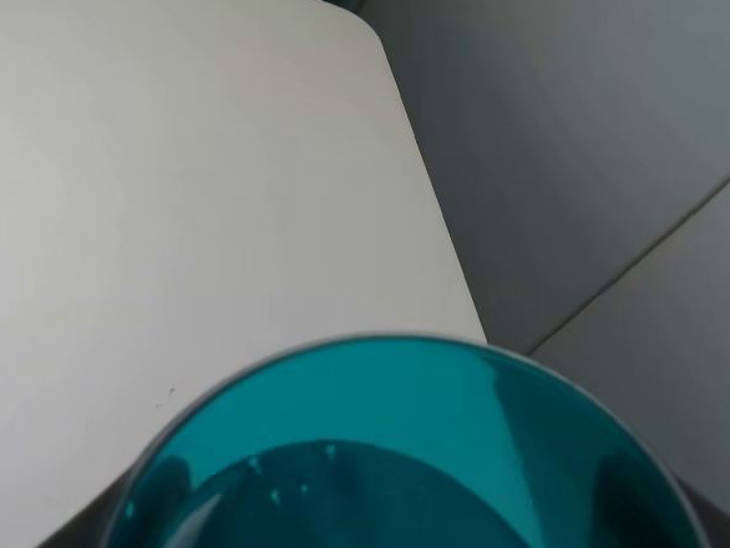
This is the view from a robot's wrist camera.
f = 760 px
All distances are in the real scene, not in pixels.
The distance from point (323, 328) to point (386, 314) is four centimetres.
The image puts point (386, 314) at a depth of thirty-seven centimetres.
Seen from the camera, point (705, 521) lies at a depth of nine centimetres.
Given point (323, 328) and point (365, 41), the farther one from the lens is point (365, 41).
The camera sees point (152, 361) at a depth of twenty-nine centimetres.
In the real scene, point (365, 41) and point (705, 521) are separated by forty-five centimetres, point to point.
